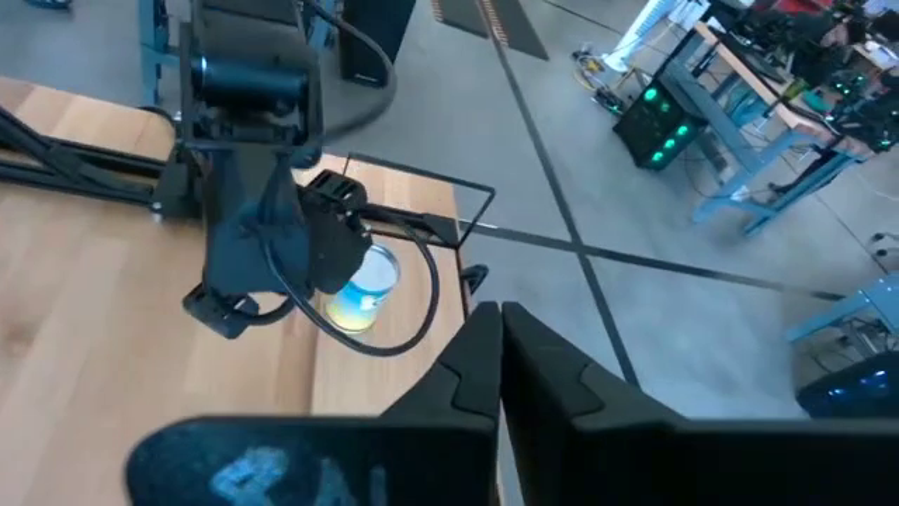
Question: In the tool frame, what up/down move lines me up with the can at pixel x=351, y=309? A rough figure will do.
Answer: 19 centimeters down.

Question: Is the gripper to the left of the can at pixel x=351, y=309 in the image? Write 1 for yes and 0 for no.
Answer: 0

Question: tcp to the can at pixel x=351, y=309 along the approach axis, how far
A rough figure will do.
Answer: ~37 centimeters.

